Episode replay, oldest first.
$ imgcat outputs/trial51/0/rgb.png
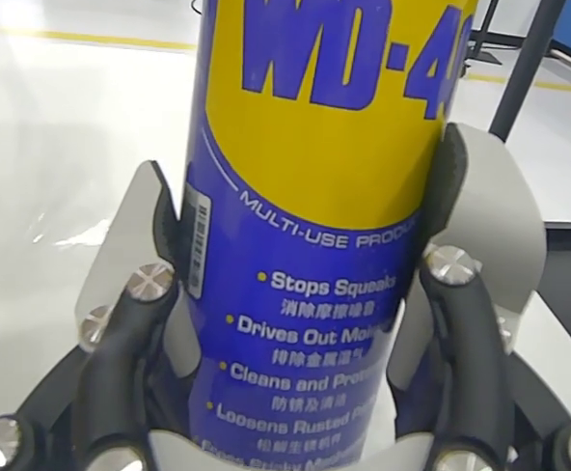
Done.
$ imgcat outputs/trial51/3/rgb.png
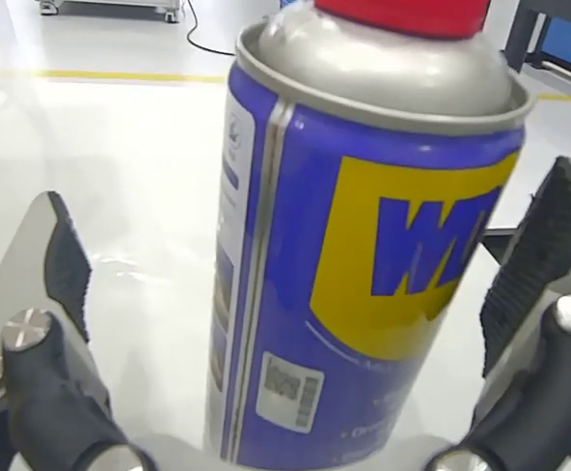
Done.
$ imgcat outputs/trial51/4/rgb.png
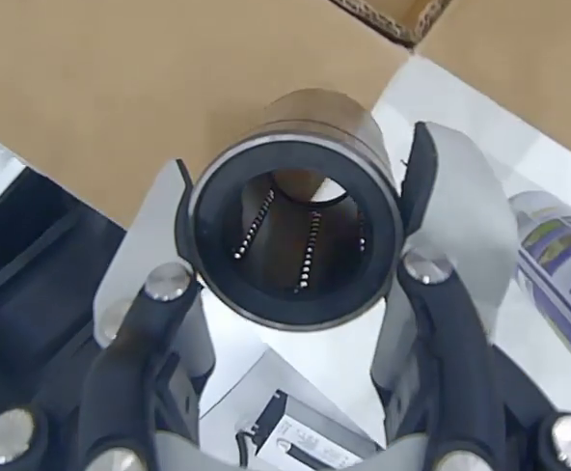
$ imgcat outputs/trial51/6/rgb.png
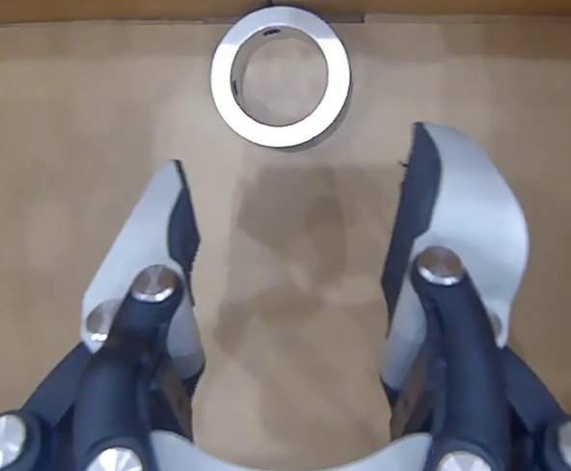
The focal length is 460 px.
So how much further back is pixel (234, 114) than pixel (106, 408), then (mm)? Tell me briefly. Close to 89 mm.
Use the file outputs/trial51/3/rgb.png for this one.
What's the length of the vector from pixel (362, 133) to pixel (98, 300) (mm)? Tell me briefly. Just about 202 mm.
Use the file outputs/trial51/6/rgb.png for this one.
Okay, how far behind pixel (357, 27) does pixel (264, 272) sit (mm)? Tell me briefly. Around 24 mm, I think.
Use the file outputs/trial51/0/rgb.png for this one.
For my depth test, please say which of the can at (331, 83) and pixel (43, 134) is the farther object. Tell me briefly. Pixel (43, 134) is the farther one.
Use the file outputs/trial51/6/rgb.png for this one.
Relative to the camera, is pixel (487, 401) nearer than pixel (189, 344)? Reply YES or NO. YES.
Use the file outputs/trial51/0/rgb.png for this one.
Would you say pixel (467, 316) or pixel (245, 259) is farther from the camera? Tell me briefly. Pixel (245, 259) is further.
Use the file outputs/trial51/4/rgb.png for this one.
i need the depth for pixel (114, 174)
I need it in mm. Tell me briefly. About 204 mm from the camera.
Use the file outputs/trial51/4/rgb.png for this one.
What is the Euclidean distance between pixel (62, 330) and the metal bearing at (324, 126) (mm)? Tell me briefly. 754 mm
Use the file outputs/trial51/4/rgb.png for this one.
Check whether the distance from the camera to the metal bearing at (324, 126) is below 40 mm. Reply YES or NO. NO.
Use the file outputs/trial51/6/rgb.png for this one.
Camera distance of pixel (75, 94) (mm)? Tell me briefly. Around 180 mm.
